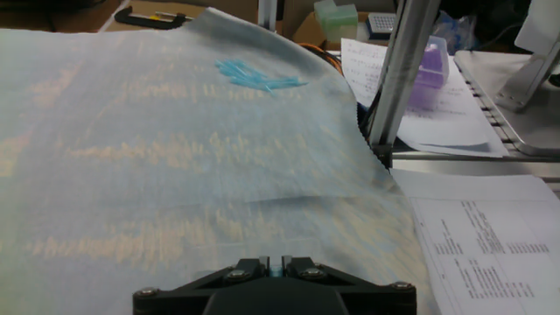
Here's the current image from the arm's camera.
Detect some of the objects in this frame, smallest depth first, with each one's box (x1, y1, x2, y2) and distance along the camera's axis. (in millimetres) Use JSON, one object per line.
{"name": "white printed paper", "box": [391, 170, 560, 315], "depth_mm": 436}
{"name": "light blue cloth", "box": [0, 10, 437, 315], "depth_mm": 488}
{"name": "purple plastic container", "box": [415, 36, 449, 88], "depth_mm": 599}
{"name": "white printed paper", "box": [341, 38, 508, 157], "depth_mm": 614}
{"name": "black clamp", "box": [115, 6, 192, 30], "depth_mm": 1853}

